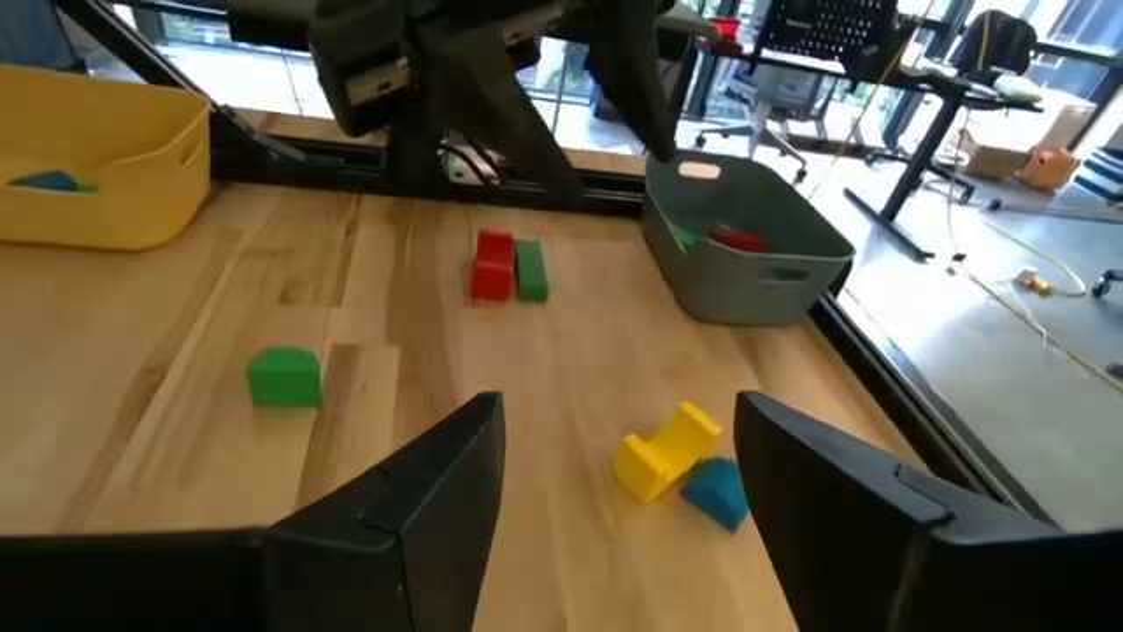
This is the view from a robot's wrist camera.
the small green block at <283, 371> est. width (millimeters): 38
distance the small green block at <283, 371> to the blue block at <711, 492> (millimeters): 250
